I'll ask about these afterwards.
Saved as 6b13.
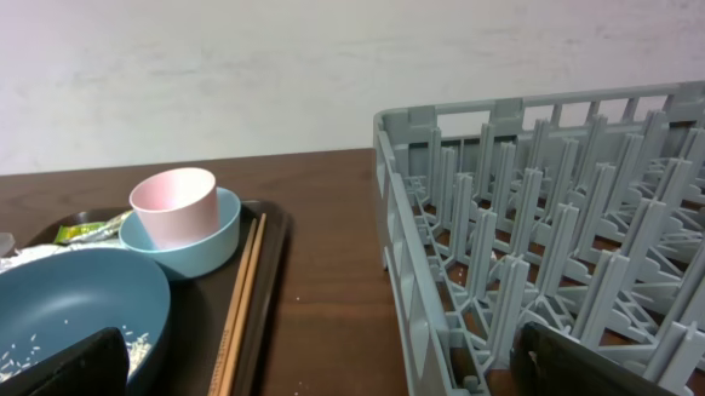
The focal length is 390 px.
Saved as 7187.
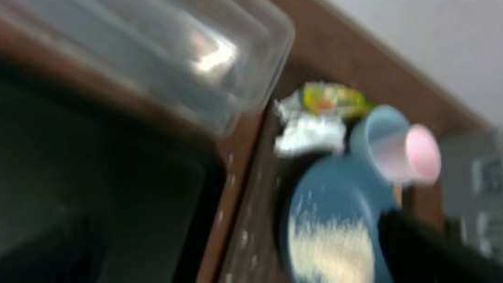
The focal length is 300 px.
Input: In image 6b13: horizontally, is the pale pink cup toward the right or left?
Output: left
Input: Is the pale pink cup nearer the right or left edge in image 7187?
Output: right
